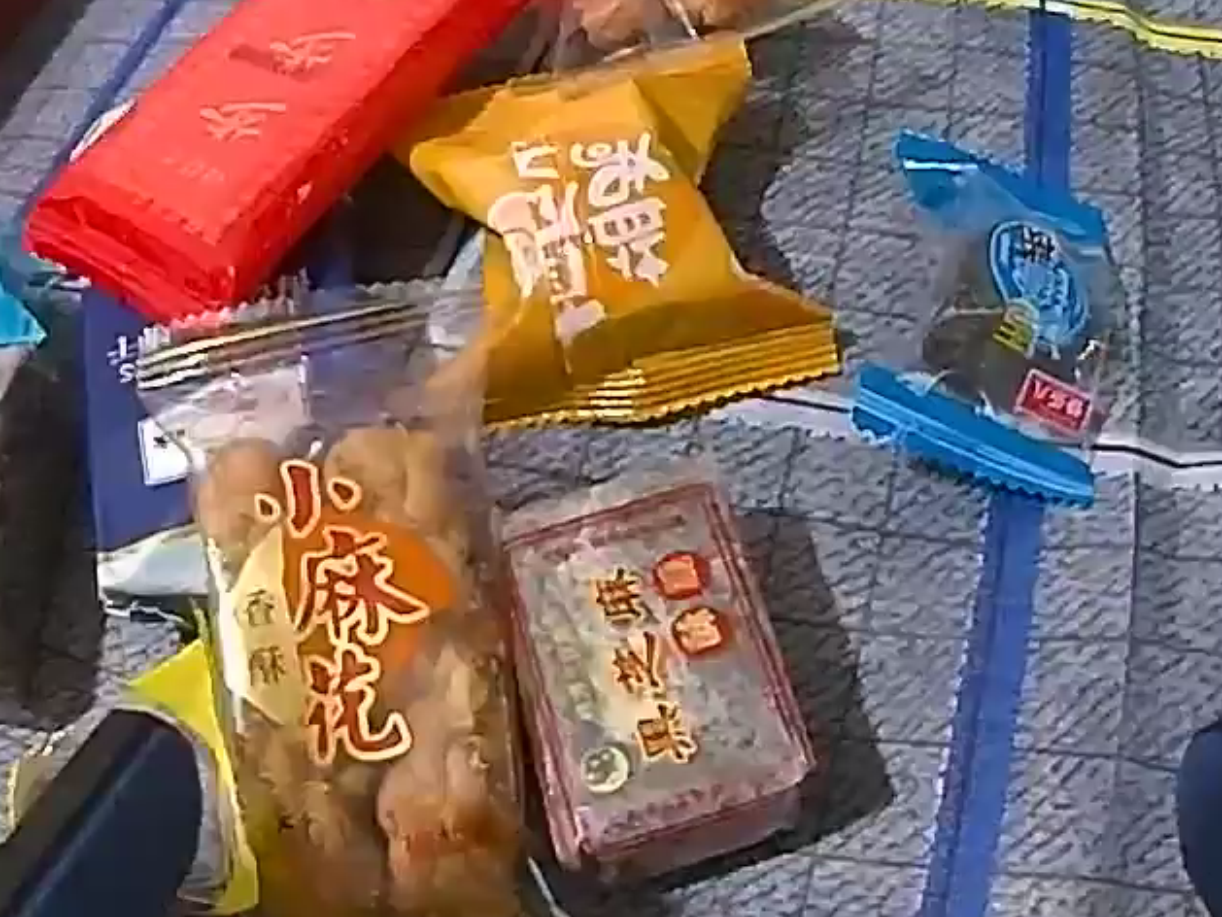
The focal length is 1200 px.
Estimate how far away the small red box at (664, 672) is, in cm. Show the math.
Actual size ≈ 3.3 cm
Edges: (525, 708), (778, 644)
Size in the image = √((778 − 525)² + (708 − 644)²) = 261 px
Distance from the camera = focal length × actual size ÷ size in the image = 1200 × 3.3 ÷ 261 = 15.2 cm
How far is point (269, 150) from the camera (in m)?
0.196
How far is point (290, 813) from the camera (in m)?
0.137
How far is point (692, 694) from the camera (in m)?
0.145
